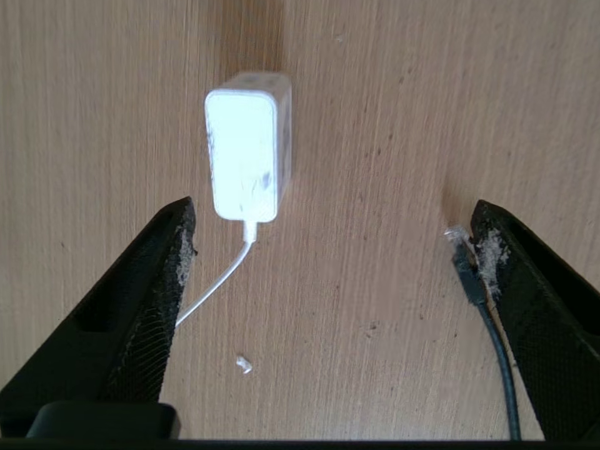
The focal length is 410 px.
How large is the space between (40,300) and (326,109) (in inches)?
9.18

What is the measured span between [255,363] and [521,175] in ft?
0.640

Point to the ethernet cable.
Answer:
(465, 269)

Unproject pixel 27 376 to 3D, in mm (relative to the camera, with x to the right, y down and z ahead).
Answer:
(-44, 24, 64)

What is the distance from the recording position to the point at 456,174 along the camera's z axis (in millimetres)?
227

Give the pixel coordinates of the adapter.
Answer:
[249, 155]

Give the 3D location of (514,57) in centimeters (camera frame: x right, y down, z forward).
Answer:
(11.4, -8.9, 21.4)

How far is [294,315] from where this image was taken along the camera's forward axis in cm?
25.3

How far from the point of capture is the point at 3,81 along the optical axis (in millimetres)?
262

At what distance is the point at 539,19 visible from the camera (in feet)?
0.687

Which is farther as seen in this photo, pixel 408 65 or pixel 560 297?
pixel 408 65

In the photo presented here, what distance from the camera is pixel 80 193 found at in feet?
0.867

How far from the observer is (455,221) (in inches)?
9.10

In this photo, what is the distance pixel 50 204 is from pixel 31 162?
1.16 inches

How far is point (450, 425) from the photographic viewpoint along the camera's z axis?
249 millimetres

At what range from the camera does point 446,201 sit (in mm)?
230

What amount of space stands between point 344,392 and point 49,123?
25.6 centimetres

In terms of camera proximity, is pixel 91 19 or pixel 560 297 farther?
pixel 91 19
